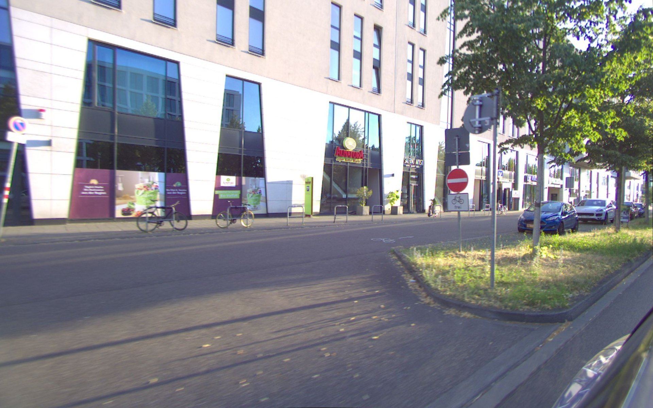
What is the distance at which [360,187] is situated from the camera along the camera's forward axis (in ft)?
73.2

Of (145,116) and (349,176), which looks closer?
(145,116)

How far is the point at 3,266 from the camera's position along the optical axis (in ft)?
21.3

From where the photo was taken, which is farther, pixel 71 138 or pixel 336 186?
pixel 336 186

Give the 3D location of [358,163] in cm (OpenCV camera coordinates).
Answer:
(248, -235, 2264)

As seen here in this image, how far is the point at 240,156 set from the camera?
56.4ft

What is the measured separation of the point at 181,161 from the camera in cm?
1531

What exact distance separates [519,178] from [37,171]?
146ft

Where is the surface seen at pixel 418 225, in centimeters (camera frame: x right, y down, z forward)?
(473, 120, 1664)

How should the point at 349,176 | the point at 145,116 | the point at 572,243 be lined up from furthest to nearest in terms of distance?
the point at 349,176
the point at 145,116
the point at 572,243

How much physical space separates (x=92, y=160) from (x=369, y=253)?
446 inches

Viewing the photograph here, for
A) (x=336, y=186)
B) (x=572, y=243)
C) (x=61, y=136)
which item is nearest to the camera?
(x=572, y=243)

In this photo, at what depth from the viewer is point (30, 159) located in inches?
465

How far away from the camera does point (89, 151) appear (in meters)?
13.1

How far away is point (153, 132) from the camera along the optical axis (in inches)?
569

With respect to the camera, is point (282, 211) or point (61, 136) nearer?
point (61, 136)

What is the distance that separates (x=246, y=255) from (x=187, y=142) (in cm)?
906

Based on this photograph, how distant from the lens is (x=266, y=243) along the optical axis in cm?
993

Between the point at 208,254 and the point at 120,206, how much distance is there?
8.01m

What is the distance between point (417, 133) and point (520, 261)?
68.7 feet

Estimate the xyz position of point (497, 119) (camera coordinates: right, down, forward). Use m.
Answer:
(2.67, -1.18, 5.14)

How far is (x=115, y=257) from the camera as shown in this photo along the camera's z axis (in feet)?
24.5

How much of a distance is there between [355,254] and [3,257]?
7765 mm
